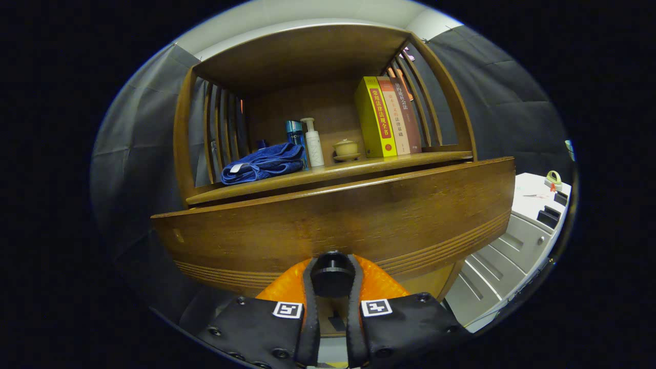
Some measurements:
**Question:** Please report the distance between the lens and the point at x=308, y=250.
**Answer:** Roughly 16.0 cm

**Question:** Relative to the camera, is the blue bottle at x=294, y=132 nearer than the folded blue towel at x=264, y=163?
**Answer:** No

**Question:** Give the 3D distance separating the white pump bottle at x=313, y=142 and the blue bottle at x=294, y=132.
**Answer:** Roughly 7.3 cm

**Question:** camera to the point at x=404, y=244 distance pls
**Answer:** Roughly 15.9 cm

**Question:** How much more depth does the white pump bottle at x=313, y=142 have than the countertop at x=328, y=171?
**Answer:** Roughly 28.7 cm

